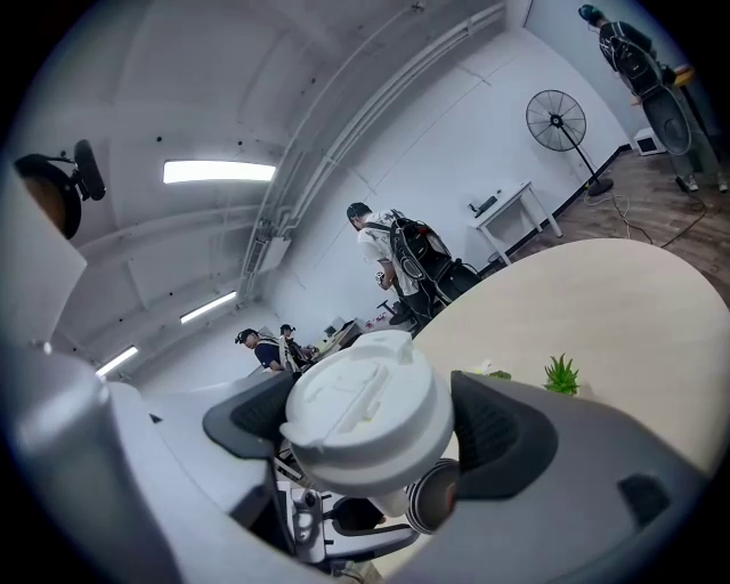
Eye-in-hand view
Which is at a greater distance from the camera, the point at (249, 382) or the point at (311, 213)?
The point at (311, 213).
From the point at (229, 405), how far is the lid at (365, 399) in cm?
Roughly 5.2cm.
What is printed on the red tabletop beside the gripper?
The tabletop is pale beige, not red.
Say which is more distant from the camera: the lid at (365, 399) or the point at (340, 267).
The point at (340, 267).
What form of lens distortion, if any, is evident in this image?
The image shows strong fisheye distortion, with a circular view and dark corners.
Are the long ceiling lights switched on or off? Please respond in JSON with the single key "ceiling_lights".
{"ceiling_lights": "on"}
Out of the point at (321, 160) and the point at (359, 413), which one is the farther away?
The point at (321, 160).
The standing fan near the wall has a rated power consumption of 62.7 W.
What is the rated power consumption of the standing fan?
The standing fan has a rated power consumption of 62.7 W.
